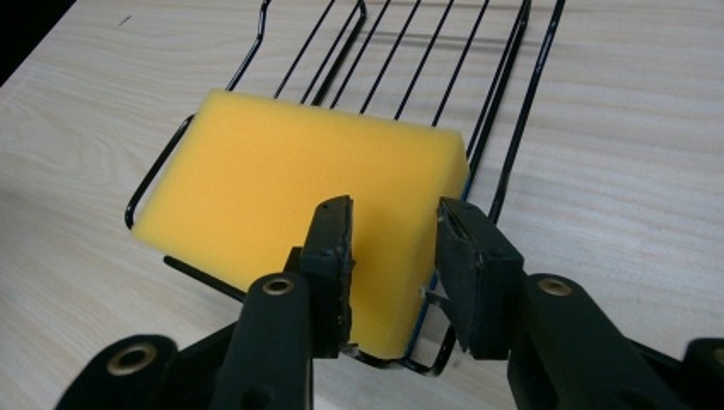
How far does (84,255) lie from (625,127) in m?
0.318

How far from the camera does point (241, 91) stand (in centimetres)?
26.1

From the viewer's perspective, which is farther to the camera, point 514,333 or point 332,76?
point 332,76

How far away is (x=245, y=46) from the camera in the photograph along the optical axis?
0.920 feet

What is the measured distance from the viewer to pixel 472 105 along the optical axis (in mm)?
200

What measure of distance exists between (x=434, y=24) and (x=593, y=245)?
6.31 inches

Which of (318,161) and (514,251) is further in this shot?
(318,161)

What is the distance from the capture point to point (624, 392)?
48mm

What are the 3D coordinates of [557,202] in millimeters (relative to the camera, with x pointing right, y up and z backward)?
(88, 1, -165)

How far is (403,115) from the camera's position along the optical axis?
0.211m

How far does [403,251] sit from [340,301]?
38 millimetres

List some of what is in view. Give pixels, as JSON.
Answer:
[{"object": "black wire rack", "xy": [490, 111]}]

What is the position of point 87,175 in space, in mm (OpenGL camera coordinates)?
(-203, 22, -273)

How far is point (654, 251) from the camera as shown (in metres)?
0.146

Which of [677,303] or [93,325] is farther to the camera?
[93,325]

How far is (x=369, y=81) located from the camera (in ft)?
0.751

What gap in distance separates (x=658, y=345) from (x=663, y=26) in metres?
0.157

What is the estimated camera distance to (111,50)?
1.114 feet
